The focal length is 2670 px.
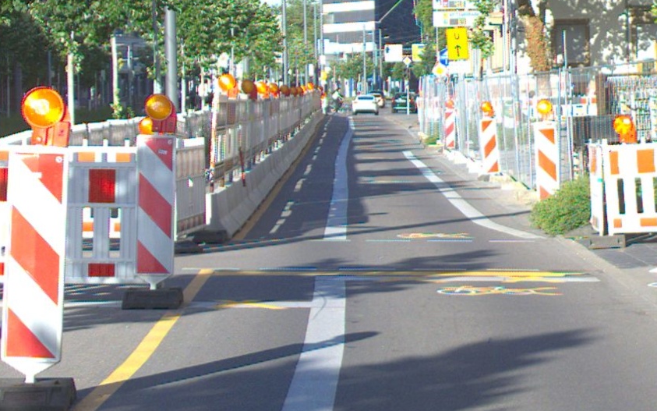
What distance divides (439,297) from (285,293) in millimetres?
1300

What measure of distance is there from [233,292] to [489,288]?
2.05 meters

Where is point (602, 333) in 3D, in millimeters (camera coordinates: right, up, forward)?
(1813, -839, 17604)

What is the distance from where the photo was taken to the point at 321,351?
1631 cm

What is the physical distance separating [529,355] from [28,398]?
13.2ft

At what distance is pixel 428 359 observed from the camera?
15815mm

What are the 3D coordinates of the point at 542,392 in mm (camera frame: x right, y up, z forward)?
(1114, -973, 13947)

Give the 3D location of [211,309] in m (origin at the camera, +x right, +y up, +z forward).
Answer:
(-0.85, -0.75, 19.51)

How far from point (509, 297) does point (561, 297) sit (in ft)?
1.33

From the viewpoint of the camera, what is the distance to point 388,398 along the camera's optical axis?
44.9 ft

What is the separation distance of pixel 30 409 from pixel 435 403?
2.04 m

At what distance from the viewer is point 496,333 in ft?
57.7

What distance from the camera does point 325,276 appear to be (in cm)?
2303

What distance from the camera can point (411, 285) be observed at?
21975 millimetres

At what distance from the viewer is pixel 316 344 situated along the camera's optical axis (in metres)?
16.7

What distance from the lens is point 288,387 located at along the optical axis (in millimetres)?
14243

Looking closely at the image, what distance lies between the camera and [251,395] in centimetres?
1379
